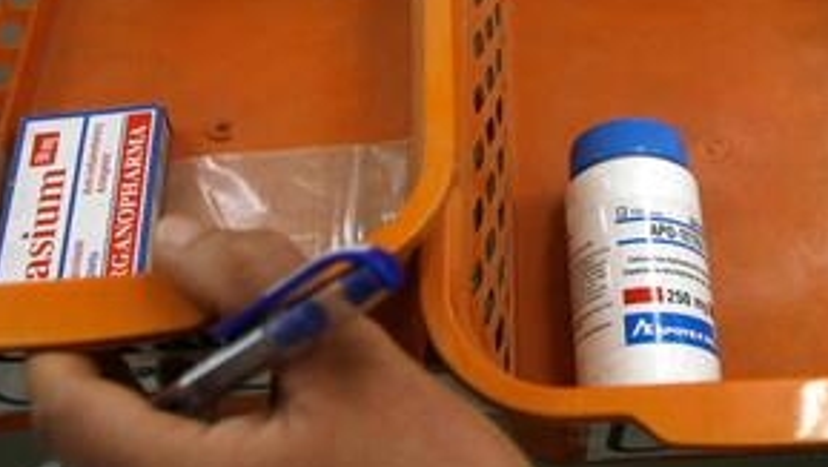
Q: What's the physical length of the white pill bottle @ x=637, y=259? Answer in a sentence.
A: It measures roughly 0.080 m.
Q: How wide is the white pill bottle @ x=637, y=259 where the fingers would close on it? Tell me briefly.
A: The white pill bottle @ x=637, y=259: about 0.040 m.
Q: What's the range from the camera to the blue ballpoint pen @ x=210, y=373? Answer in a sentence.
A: It's about 0.312 m away.
